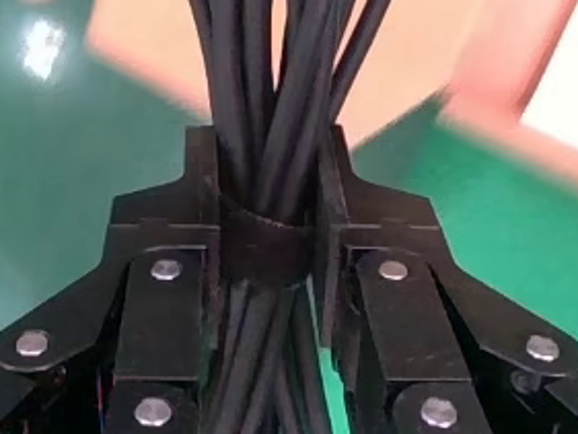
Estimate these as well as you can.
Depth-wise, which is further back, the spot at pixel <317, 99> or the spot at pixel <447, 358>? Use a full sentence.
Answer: Depth comparison of the spot at pixel <317, 99> and the spot at pixel <447, 358>: the farther is the spot at pixel <317, 99>.
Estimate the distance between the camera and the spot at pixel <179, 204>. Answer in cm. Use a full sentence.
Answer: The camera depth at the spot at pixel <179, 204> is 14.1 cm.
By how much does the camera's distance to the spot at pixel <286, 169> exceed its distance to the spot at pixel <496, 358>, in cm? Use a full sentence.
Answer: Relative to the camera, the spot at pixel <286, 169> is deeper than the spot at pixel <496, 358> by 3.8 cm.
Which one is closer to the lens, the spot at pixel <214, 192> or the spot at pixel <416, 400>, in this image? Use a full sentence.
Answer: In this photo, of the spot at pixel <214, 192> and the spot at pixel <416, 400>, the one closer to the camera is the spot at pixel <416, 400>.
